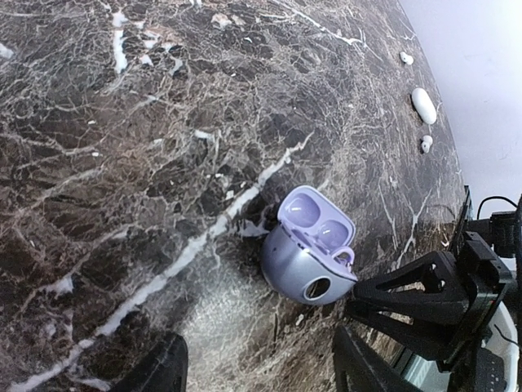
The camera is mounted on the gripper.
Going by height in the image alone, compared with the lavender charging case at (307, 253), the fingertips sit lower.
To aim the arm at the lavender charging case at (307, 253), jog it 0.021 m right and 0.014 m up.
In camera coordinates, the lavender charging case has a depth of 0.123 m.
